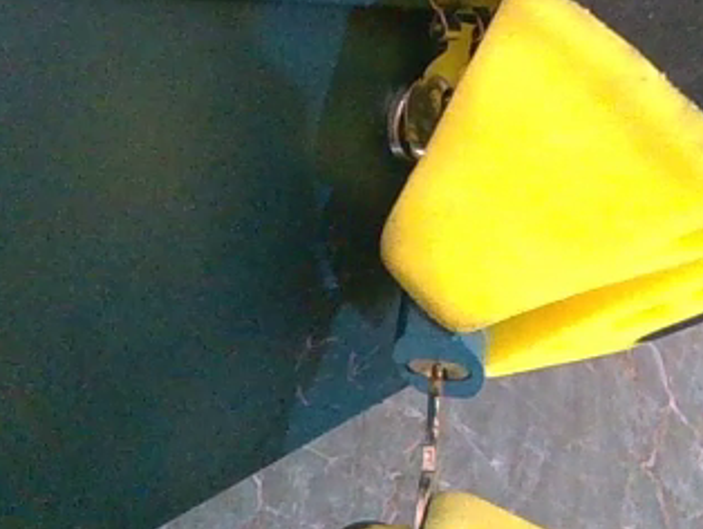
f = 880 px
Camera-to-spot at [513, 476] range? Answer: Approx. 28 cm.
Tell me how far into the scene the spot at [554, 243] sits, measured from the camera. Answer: Approx. 10 cm.
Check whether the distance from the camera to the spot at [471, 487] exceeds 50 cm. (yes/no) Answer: No.
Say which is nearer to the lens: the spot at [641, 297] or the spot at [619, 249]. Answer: The spot at [619, 249].
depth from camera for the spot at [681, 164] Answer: Approx. 9 cm.
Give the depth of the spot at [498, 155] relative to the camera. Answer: Approx. 10 cm.
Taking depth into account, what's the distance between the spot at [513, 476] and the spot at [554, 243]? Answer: Approx. 19 cm.
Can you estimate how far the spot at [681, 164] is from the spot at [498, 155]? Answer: Approx. 2 cm.
